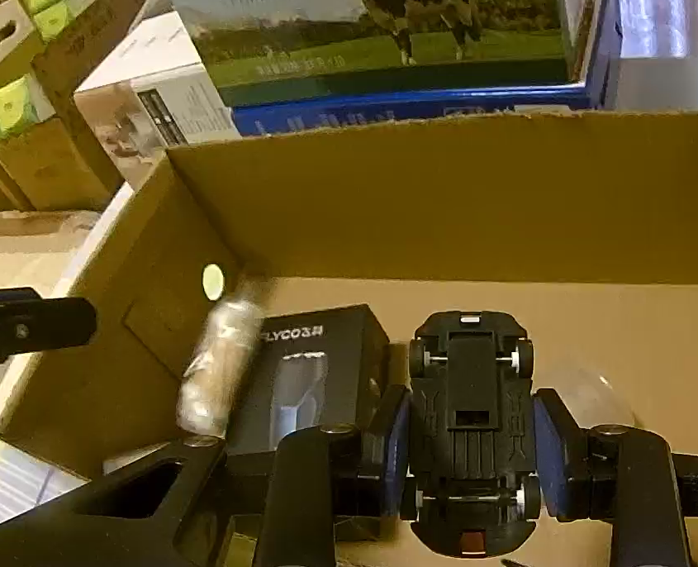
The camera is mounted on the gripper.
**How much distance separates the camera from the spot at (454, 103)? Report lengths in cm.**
38.7 cm from the camera.

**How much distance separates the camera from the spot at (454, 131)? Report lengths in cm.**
29.8 cm from the camera.

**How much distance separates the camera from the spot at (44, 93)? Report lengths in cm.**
104.4 cm from the camera.

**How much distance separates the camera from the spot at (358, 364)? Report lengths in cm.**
33.0 cm from the camera.

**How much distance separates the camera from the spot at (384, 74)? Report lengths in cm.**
39.5 cm from the camera.

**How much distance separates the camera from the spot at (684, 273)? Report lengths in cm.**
32.0 cm from the camera.

